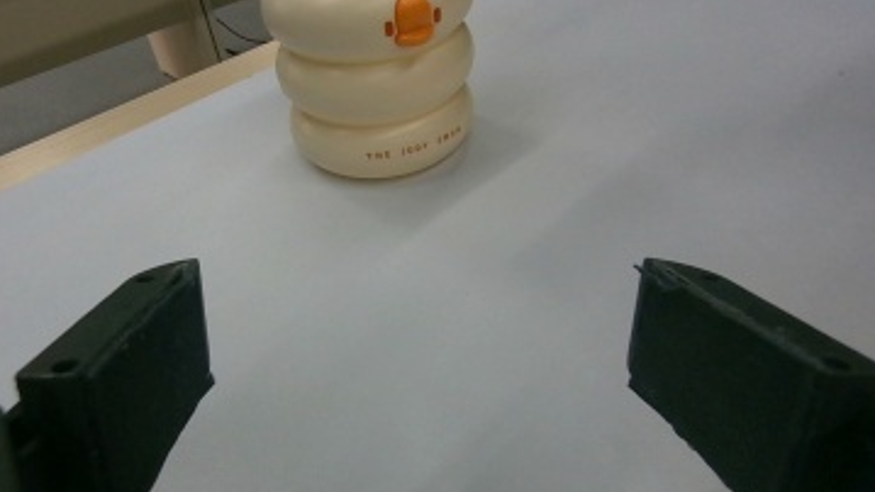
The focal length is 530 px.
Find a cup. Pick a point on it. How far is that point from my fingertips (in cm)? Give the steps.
Where the fingertips would meet: at (423, 283), depth ~ 11.4 cm
Cup: at (364, 13), depth ~ 22.0 cm
Forward = object depth - fingertip depth = 22.0 - 11.4 = 10.6 cm
Right of the fingertips ~ -1.5 cm
Down from the fingertips ~ -10.6 cm
Total distance = sqrt(forward**2 + right**2 + down**2) = sqrt(10.6**2 + (-1.5)**2 + (-10.6)**2) = 15.1 cm
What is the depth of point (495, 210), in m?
0.262
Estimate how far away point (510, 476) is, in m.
0.168
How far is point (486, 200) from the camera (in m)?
0.268
